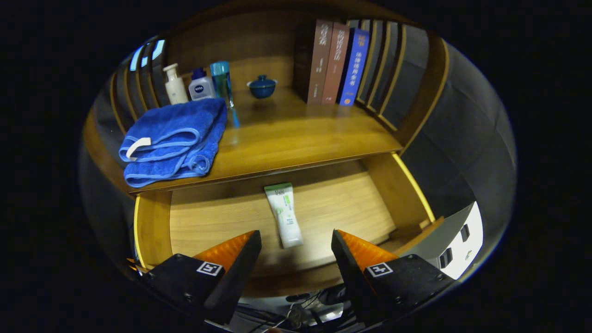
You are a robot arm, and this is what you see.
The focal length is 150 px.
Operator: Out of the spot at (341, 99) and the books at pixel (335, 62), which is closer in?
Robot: The books at pixel (335, 62)
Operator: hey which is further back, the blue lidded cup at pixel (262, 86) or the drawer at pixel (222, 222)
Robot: The blue lidded cup
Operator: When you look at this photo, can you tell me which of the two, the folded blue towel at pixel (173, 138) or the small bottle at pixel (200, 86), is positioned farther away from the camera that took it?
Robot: The small bottle
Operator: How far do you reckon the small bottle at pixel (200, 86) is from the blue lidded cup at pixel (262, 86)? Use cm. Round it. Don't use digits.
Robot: Fifteen centimetres
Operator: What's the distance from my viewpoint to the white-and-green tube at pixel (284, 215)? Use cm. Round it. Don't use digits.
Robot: Twenty-six centimetres
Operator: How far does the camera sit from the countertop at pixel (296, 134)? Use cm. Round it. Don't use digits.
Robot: Twenty-five centimetres
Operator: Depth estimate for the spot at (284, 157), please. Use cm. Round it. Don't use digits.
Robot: Twenty-one centimetres
